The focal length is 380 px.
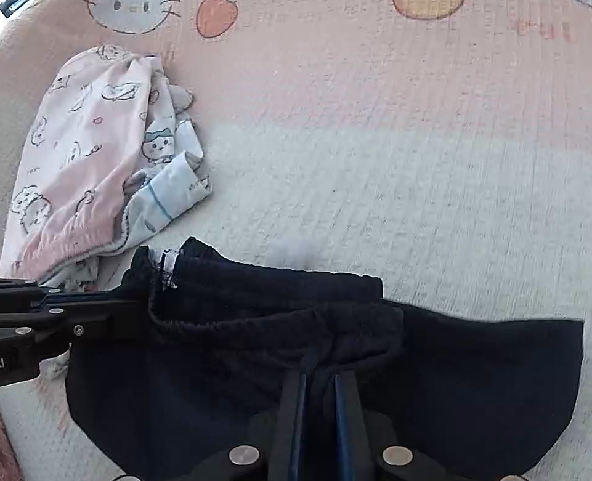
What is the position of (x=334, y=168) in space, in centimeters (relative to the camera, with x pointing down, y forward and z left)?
(-5.0, 26.0, -2.6)

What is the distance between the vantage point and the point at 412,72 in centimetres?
27.3

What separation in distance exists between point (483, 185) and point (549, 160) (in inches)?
1.96

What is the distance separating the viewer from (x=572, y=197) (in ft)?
0.574

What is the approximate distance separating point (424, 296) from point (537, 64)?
207mm

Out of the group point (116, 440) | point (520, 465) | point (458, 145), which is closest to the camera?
point (520, 465)

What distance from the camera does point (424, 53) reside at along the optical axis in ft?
0.897

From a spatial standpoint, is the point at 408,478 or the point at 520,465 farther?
the point at 520,465

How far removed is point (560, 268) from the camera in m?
0.159

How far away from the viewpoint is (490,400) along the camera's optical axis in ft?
0.374

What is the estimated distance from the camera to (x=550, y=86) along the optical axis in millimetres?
215

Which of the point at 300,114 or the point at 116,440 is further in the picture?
the point at 300,114

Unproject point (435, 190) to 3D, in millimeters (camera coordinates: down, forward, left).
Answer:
(-32, 216, -83)

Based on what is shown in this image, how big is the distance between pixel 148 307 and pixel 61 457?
7.28 inches

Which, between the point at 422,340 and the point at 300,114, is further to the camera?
the point at 300,114

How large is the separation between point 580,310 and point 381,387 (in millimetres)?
110

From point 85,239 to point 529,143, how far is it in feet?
1.050

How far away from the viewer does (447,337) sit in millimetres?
124

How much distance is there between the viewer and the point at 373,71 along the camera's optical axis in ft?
0.955

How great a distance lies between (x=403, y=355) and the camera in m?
0.126

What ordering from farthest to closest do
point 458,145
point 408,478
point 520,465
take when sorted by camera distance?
point 458,145
point 520,465
point 408,478

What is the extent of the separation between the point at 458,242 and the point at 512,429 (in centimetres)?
10.8

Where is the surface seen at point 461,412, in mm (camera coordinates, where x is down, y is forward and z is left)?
(60, 116, -59)
